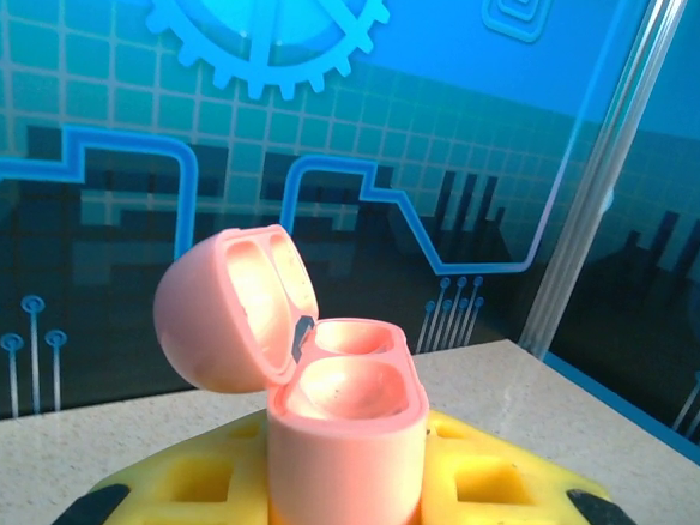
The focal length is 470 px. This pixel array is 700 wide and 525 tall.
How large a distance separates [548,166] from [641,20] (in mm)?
253

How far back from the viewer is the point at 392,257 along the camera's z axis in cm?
65.1

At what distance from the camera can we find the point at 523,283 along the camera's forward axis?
0.83 m

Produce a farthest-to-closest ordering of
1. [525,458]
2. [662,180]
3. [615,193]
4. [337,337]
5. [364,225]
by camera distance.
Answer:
[615,193], [662,180], [364,225], [337,337], [525,458]

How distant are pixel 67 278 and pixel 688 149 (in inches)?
32.77

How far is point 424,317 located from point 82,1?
57.5cm

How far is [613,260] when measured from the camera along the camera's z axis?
2.583 ft

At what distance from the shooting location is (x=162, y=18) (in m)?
0.41

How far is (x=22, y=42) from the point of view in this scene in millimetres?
361

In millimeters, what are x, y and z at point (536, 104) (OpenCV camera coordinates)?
(270, -229, 681)

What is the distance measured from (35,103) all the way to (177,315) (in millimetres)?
421

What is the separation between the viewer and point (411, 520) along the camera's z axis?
0.188 ft

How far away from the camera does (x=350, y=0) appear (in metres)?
0.49

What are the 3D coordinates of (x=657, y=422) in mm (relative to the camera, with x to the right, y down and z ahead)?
(478, 249, 728)

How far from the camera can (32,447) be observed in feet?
1.41

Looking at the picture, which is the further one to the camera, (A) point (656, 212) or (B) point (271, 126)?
(A) point (656, 212)

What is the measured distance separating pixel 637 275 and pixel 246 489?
84.2 centimetres

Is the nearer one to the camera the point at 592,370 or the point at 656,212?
the point at 656,212

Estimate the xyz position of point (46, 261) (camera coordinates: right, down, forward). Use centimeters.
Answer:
(-28.4, -0.1, 42.6)

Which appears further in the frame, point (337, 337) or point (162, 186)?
point (162, 186)

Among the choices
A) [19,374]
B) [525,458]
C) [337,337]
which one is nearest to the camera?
[525,458]

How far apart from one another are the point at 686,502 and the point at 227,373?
2.286 feet

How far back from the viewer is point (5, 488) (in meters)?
0.39
